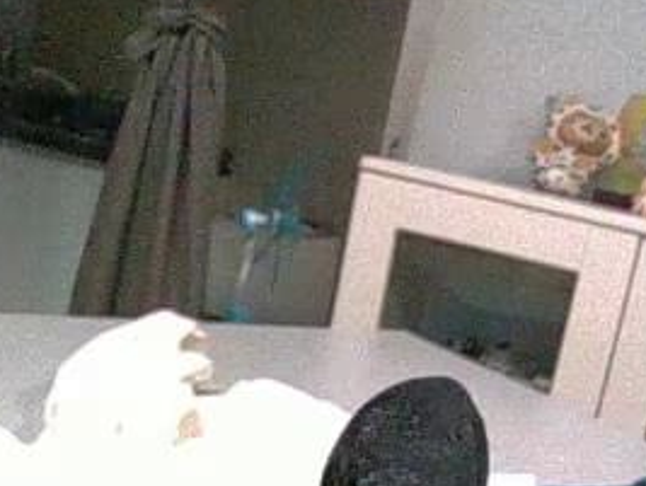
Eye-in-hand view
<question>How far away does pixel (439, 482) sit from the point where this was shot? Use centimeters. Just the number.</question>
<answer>7.5</answer>
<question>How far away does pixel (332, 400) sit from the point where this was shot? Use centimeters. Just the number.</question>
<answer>80.6</answer>
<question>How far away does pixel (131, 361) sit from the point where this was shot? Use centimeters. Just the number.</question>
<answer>65.4</answer>
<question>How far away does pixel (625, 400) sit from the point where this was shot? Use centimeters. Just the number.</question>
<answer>114.8</answer>
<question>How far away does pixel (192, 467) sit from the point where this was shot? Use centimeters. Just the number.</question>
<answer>54.7</answer>
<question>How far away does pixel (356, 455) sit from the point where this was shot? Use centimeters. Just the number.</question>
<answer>8.0</answer>
